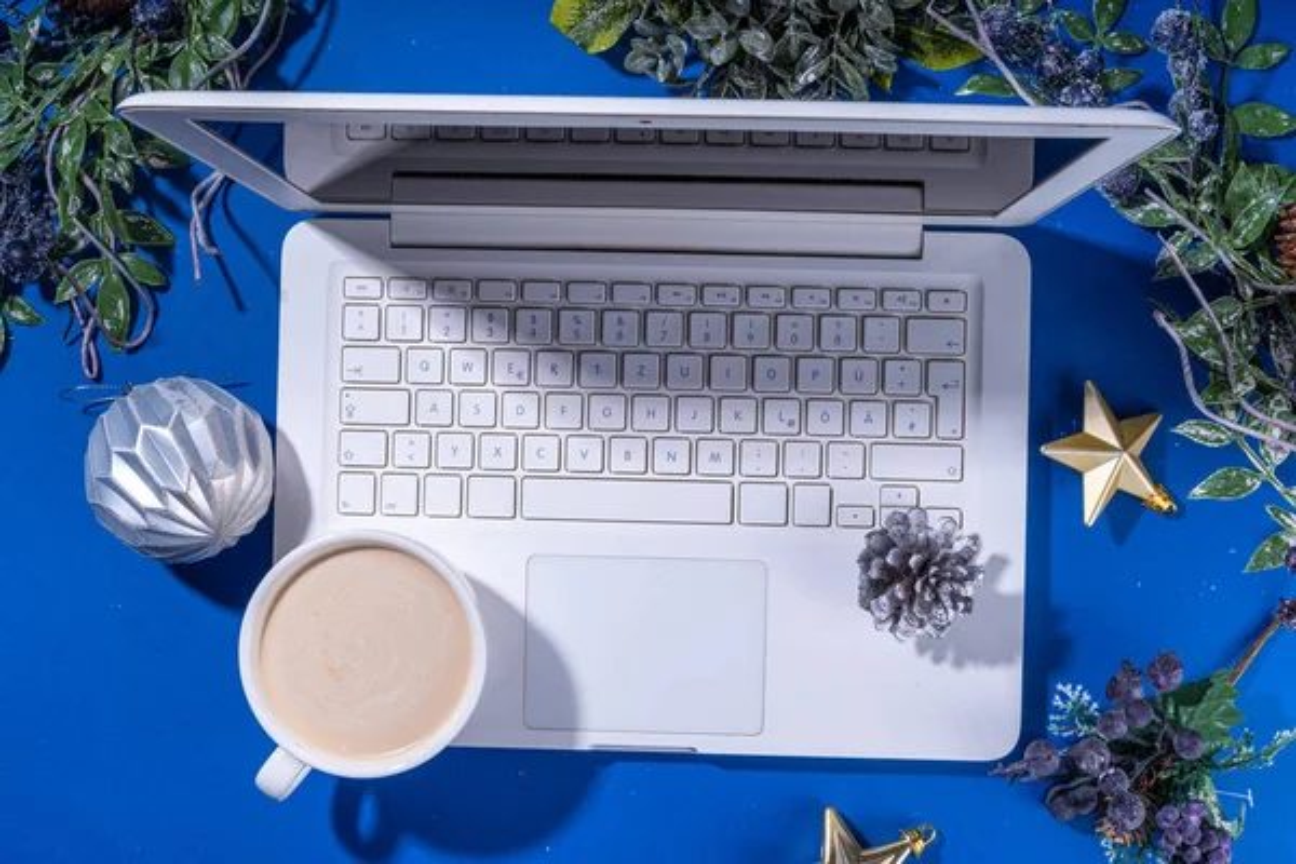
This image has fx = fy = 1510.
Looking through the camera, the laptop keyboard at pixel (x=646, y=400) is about sixty centimetres away.
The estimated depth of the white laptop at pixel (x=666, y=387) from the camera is sixty centimetres.
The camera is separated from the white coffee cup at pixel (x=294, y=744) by fifty-seven centimetres.
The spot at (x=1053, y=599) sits sixty-two centimetres from the camera.
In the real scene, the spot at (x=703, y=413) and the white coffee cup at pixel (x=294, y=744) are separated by twenty centimetres, point to point.
